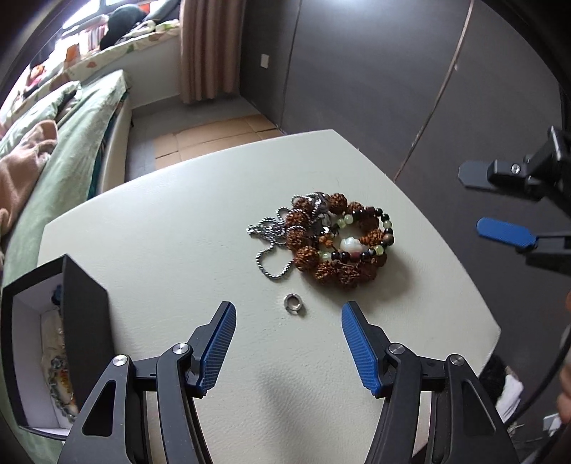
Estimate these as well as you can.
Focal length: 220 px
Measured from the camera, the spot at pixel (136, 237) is 0.164 m away.
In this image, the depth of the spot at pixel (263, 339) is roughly 0.137 m.
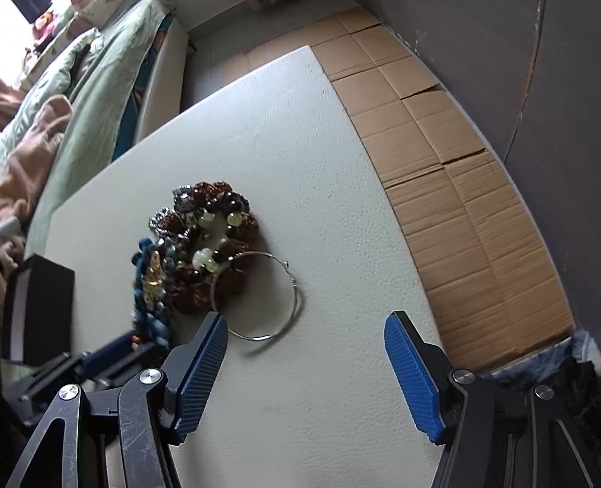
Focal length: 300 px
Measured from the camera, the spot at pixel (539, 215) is 0.465 m away.
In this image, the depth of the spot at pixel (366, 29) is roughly 0.899 m.
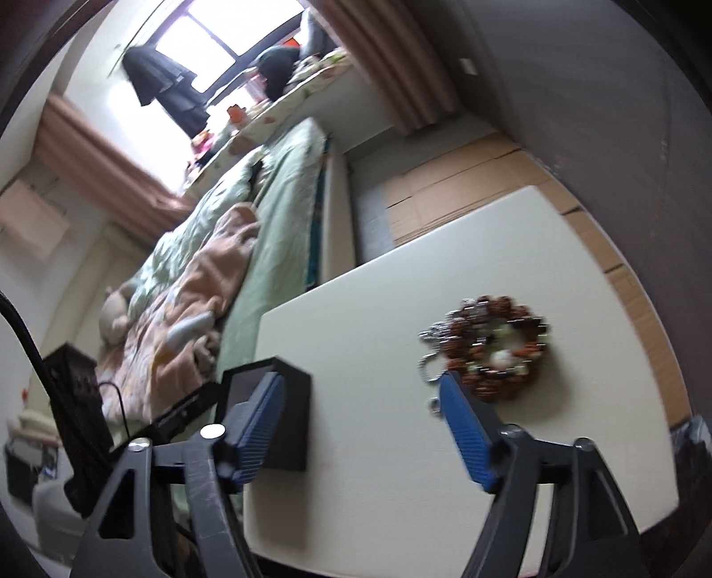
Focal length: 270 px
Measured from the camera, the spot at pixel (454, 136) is 1.179 m away.
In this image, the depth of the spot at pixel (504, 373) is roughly 0.175 m.
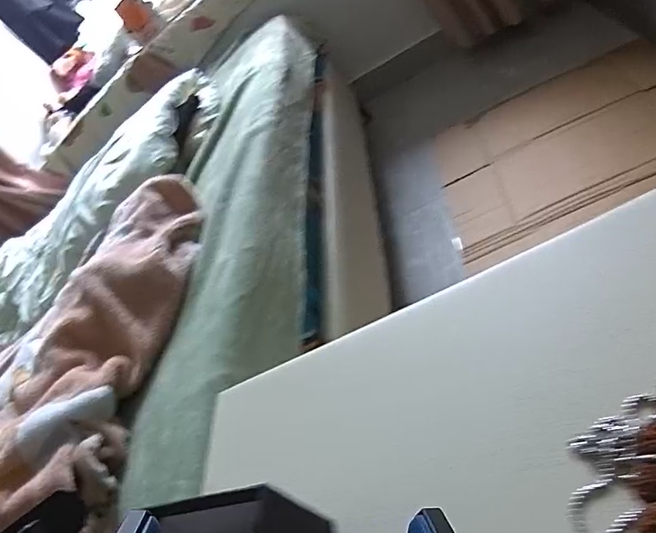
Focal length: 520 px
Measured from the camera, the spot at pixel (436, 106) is 1.441 m away.
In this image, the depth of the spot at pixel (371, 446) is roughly 0.276 m.
